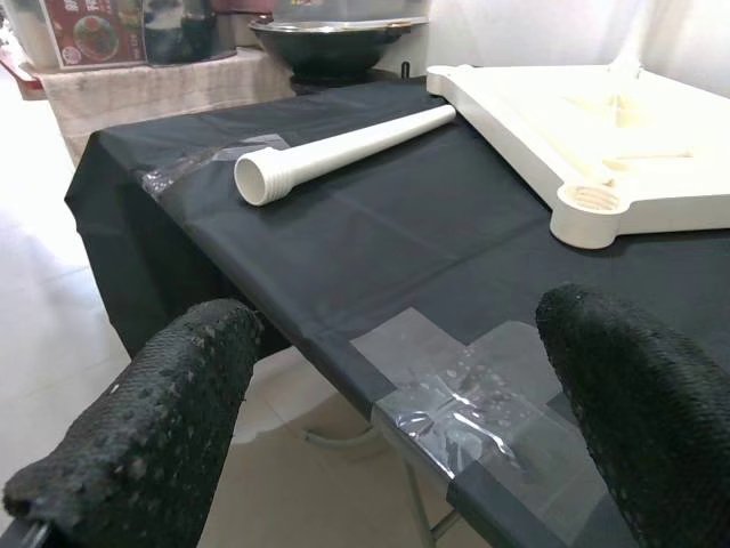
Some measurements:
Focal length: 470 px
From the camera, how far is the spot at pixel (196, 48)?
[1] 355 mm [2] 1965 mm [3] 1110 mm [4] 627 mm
[3] 1110 mm
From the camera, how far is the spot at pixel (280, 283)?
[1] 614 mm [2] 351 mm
[2] 351 mm
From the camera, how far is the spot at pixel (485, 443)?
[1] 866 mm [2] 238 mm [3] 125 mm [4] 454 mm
[2] 238 mm
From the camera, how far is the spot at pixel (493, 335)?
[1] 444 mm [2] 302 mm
[2] 302 mm
